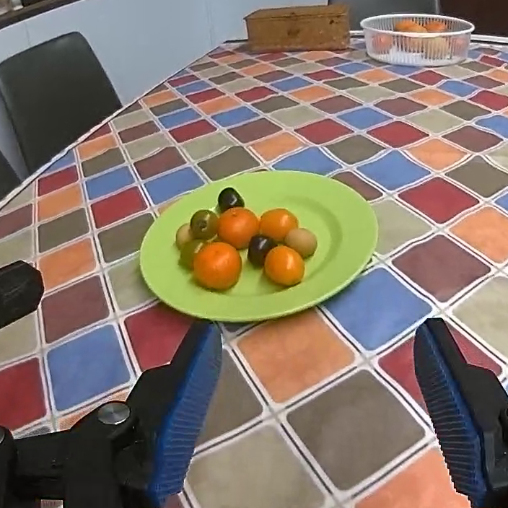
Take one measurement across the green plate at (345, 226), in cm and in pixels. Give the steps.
Real size ≈ 21.5 cm
Edges: (141, 269), (377, 222)
Size in the image = √((377 - 141)² + (269 - 222)²) = 241 px
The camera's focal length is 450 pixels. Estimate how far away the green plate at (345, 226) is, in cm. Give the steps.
Depth = focal length · real size / size in the image = 450 · 21.5 / 241 = 40.1 cm
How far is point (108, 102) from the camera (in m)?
1.221
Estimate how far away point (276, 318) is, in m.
0.338
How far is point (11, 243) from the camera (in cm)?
44.8
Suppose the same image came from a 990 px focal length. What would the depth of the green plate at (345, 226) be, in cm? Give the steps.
Depth = focal length · real size / size in the image = 990 · 21.5 / 241 = 88.3 cm
